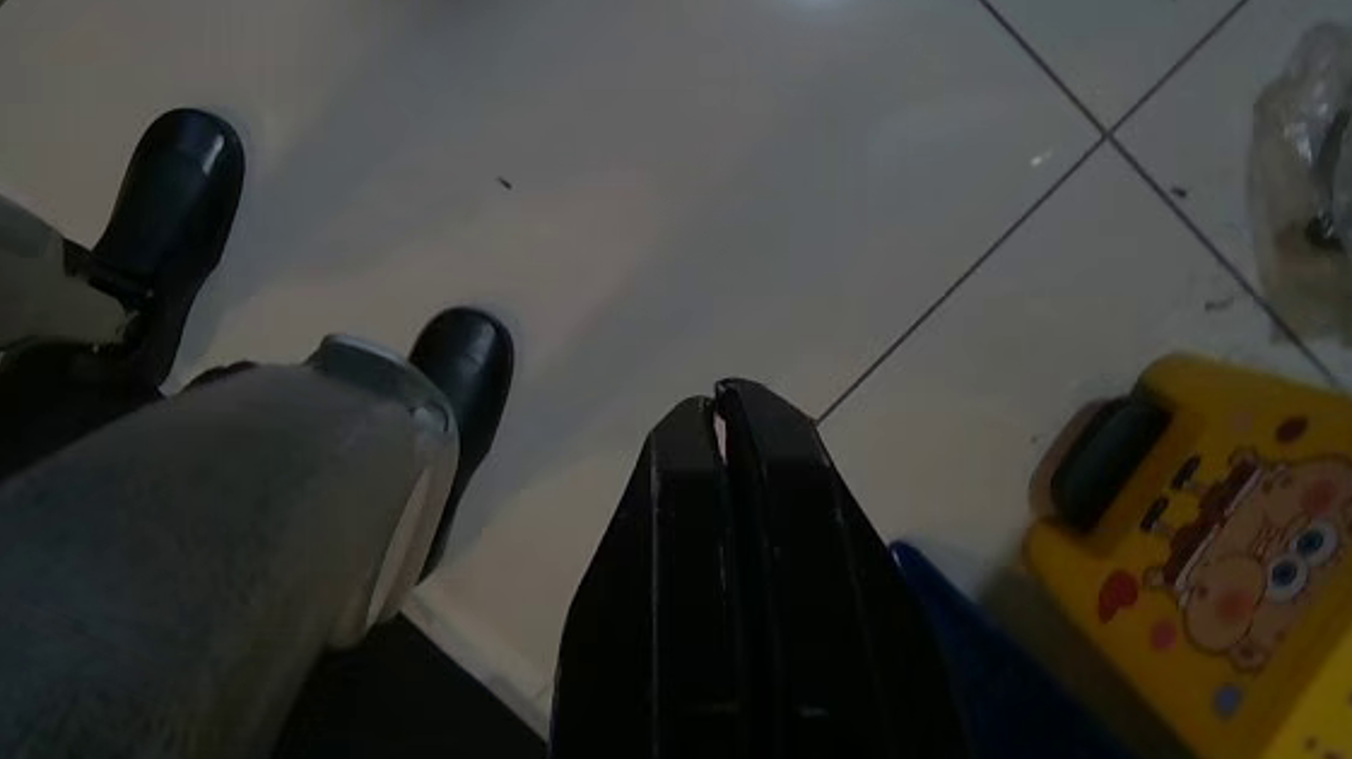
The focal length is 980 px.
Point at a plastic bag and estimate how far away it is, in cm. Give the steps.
Position in the image: (1329, 124)
Edge pixels: (1327, 25), (1327, 333)
Size in pixels = 333 - 25 = 308 px
Actual size ~ 20.7 cm
Distance = focal length * actual size / size in pixels = 980 * 20.7 / 308 = 65.9 cm
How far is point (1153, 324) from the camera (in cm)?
66.7
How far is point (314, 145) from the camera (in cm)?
64.5
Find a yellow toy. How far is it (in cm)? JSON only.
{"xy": [1223, 540], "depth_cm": 52.0}
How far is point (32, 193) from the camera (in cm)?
64.7
